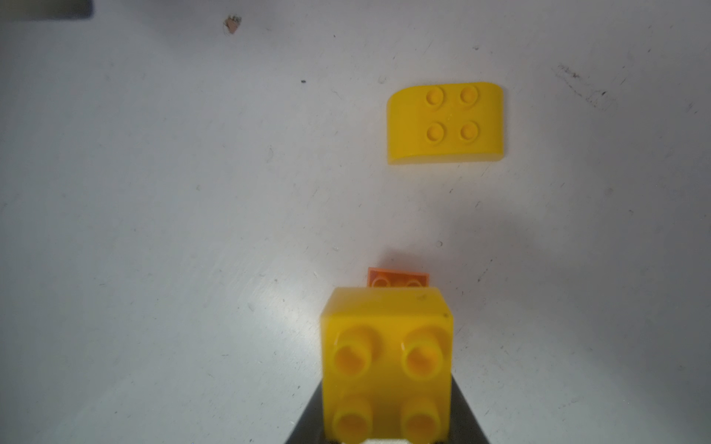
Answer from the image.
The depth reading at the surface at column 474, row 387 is 137mm.
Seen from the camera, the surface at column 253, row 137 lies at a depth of 146mm.
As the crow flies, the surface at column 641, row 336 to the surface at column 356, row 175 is 168mm.
